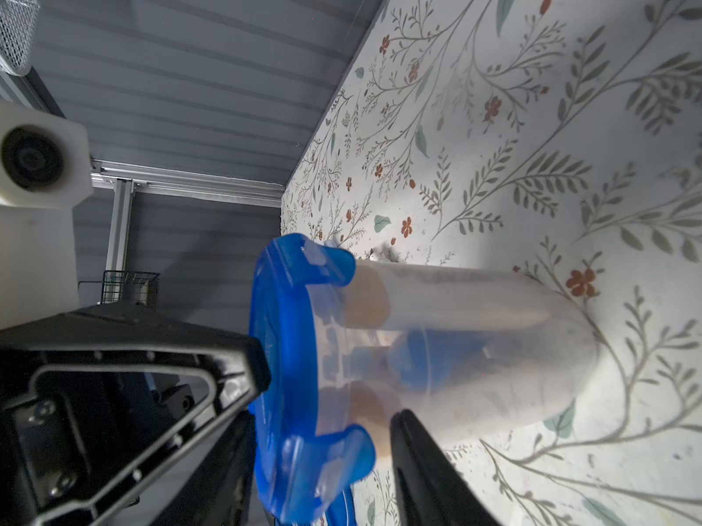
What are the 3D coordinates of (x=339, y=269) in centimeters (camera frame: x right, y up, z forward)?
(-0.5, -0.2, 10.2)

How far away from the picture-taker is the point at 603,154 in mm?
146

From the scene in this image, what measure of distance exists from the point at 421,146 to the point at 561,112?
0.378ft

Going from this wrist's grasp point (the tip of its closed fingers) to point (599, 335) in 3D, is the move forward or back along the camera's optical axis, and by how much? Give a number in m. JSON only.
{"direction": "forward", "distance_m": 0.050}

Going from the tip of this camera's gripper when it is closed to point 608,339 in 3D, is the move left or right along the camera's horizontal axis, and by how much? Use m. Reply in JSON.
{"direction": "right", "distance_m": 0.122}

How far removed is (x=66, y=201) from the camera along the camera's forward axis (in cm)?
10.3

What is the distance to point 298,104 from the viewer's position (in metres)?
0.522

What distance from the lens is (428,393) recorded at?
0.107 metres

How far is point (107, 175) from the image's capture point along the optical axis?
0.633 meters

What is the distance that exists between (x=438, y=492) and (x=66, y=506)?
0.105 metres

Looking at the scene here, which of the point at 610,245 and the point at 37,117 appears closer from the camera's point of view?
the point at 37,117

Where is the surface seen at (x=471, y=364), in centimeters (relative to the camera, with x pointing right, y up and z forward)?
(4.5, -3.6, 11.8)

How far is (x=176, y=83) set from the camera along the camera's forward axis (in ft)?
1.477

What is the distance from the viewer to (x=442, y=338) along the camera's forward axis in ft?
0.372

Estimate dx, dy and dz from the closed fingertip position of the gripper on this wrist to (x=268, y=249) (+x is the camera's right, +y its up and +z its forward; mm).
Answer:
(-24, 54, 13)

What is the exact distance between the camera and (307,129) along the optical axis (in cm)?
59.2

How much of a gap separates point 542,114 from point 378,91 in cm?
20.5

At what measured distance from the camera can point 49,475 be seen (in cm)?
8.1

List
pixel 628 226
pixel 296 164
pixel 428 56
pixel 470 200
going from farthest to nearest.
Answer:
pixel 296 164 → pixel 428 56 → pixel 470 200 → pixel 628 226

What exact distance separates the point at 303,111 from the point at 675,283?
1.770ft

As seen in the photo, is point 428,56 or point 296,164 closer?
point 428,56

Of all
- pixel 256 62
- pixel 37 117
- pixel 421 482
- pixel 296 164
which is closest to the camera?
pixel 421 482

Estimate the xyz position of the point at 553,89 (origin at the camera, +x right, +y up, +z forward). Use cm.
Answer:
(10.8, 8.7, 16.7)

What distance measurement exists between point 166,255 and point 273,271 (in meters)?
0.718

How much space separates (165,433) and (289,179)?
747mm

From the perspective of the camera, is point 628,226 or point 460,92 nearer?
point 628,226

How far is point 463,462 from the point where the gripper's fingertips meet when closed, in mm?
163
